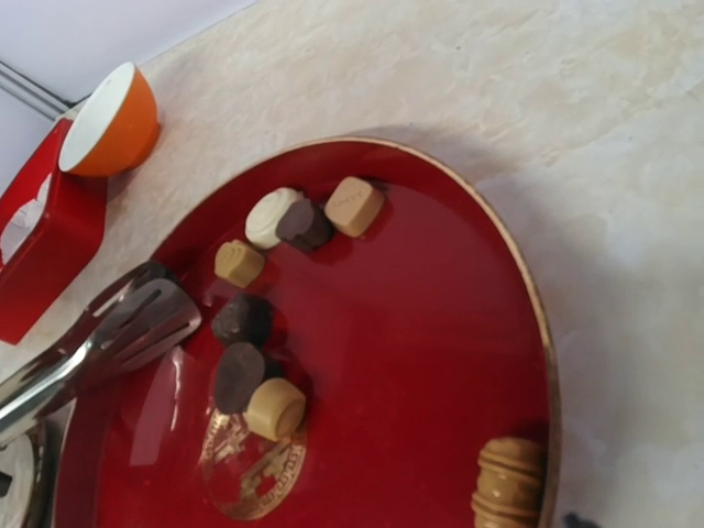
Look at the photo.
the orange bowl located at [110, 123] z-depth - 435 mm
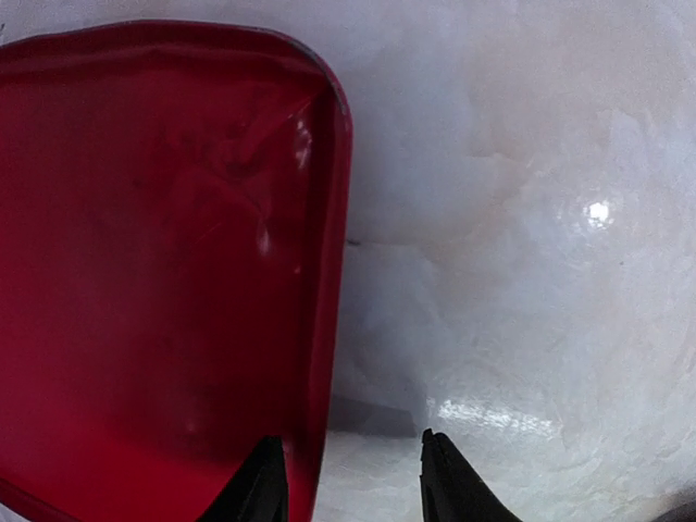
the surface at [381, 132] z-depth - 83 mm
